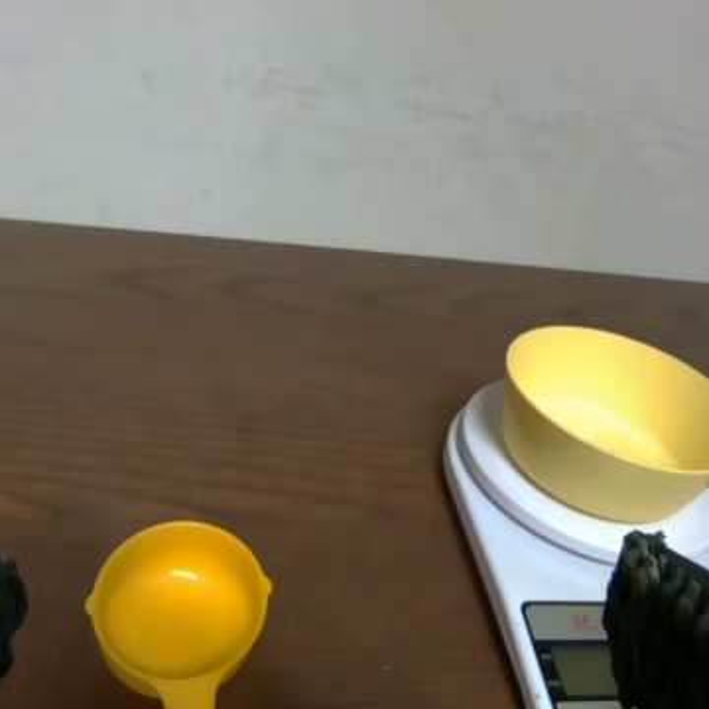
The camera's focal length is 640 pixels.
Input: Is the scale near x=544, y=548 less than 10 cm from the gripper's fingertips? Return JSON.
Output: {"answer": false}
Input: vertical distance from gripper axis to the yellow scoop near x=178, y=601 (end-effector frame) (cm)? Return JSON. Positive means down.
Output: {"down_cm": 13.2}
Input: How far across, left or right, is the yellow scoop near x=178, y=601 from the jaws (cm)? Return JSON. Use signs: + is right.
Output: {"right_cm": -5.7}
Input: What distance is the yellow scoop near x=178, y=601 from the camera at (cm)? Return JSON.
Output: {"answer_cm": 25.9}
